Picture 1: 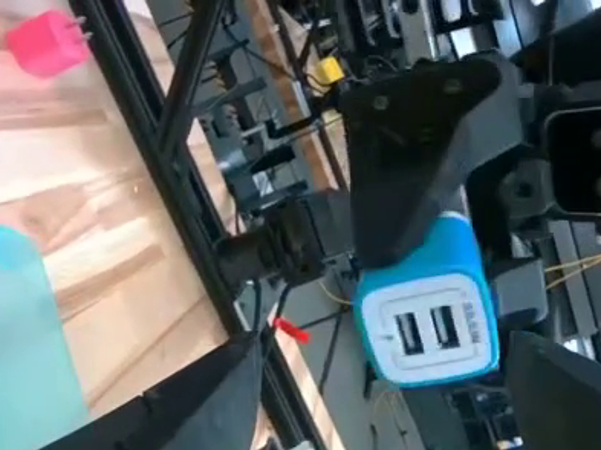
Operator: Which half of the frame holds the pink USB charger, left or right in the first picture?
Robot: left
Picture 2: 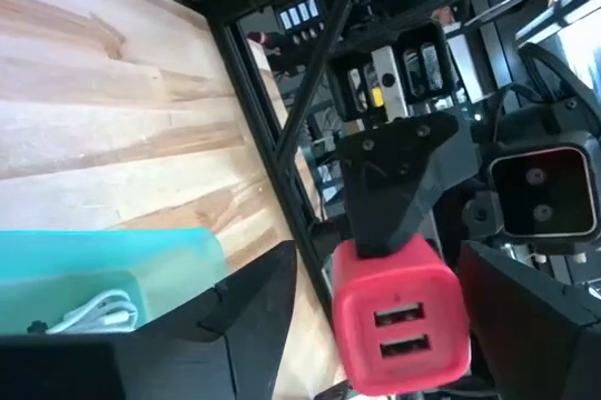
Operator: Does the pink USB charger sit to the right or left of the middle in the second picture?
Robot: right
